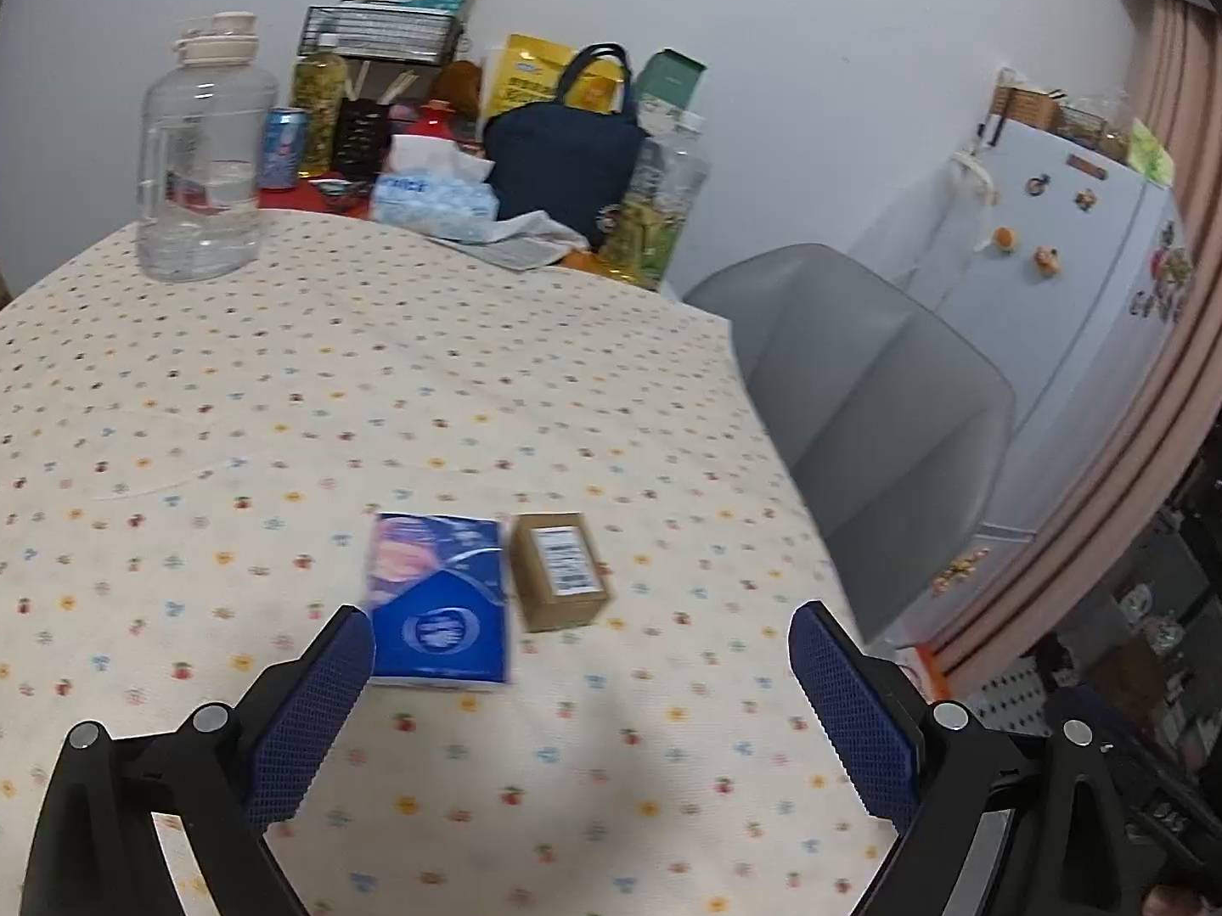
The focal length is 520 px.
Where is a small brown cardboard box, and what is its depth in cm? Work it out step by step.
Position in the image: (558, 580)
Edges: (543, 514), (571, 627)
Size in pixels = sqrt((571 - 543)^2 + (627 - 514)^2) = 116 px
Physical size ≈ 5.0 cm
Depth = focal length * physical size / size in pixels = 520 * 5.0 / 116 = 22.4 cm
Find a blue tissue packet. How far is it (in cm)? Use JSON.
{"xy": [435, 572], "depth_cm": 19.6}
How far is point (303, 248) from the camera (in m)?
0.423
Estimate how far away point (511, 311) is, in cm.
44.1
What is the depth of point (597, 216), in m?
0.627
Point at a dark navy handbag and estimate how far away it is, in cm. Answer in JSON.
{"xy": [567, 162], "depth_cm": 58.3}
